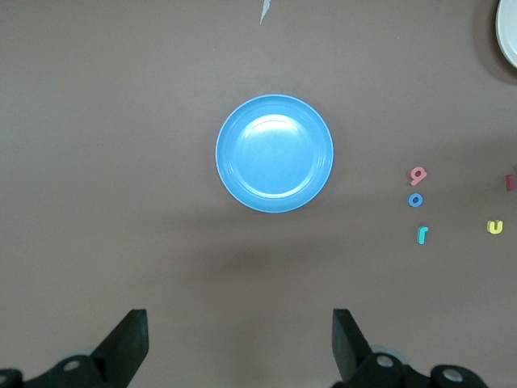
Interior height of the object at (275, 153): 1.7 centimetres
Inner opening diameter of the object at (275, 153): 18.7 centimetres
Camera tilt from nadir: 9 deg
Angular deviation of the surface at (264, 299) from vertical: 90 deg
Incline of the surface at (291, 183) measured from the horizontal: 4 deg
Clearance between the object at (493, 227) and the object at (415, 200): 13.2 centimetres
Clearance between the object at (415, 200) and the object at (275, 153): 15.8 centimetres
